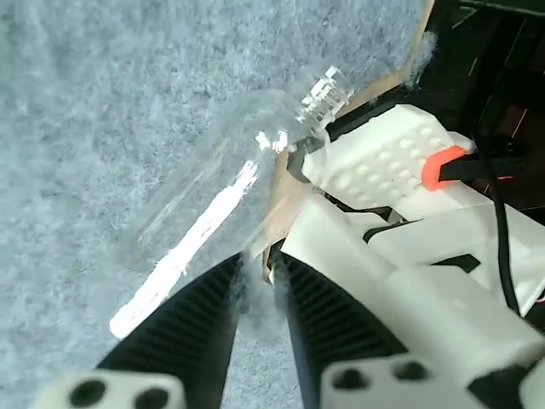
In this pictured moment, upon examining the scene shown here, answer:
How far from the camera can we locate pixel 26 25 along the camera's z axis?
101 millimetres

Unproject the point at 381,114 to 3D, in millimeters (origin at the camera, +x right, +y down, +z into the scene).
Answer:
(46, -38, 161)

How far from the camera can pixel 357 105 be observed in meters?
0.158

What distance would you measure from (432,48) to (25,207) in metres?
0.160

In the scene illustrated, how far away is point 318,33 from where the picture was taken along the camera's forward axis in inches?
5.27

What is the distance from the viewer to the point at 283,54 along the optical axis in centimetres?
13.3

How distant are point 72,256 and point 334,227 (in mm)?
99

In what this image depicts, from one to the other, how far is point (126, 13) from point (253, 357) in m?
0.191

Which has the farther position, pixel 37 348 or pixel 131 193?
pixel 37 348

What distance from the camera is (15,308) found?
0.490 feet

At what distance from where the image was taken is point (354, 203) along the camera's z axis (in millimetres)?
166

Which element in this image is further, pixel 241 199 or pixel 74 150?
pixel 241 199

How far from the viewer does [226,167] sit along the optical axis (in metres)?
0.149

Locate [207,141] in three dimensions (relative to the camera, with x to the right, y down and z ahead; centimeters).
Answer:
(-2.4, -2.3, 14.1)

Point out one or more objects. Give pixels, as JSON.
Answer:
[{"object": "clear uncapped bottle", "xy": [243, 170]}]

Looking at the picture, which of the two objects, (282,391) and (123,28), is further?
(282,391)

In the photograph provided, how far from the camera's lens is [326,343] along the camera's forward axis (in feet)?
0.307

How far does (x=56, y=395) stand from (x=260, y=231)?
107 mm
